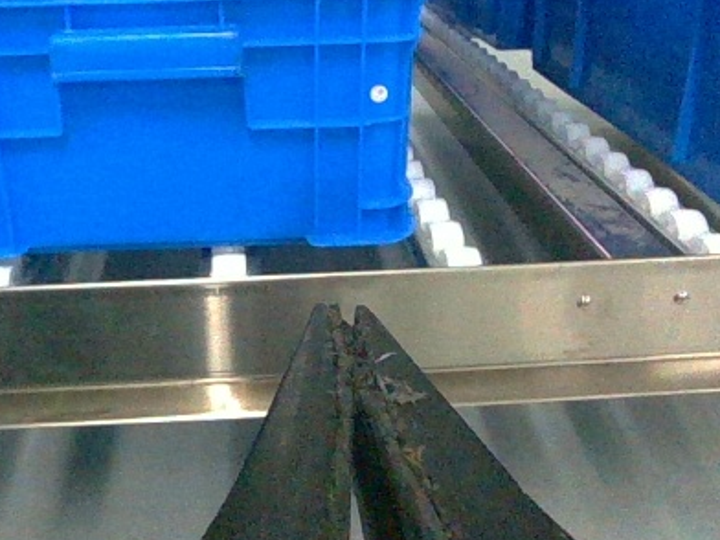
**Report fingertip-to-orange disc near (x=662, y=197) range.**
I don't see an orange disc.

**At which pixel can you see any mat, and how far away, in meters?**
I'd need a view that shows the mat, and this one doesn't.

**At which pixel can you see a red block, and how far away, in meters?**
There isn't a red block in this view.

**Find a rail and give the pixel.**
(x=33, y=344)

